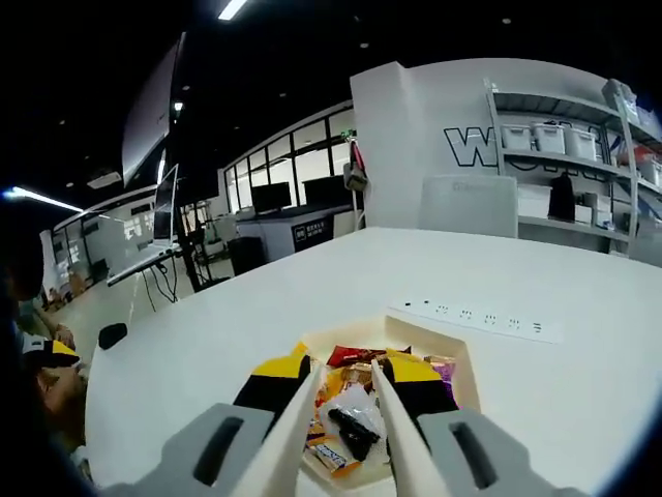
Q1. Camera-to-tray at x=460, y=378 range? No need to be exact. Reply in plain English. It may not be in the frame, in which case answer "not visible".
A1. 169 mm.

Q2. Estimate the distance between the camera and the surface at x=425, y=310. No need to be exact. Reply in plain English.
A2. It's roughly 339 mm from the lens.

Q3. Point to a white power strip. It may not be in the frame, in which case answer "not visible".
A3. x=475, y=316

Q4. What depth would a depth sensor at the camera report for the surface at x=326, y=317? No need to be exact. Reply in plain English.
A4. Roughly 358 mm.

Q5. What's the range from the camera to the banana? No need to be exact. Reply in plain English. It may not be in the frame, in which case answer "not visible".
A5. not visible

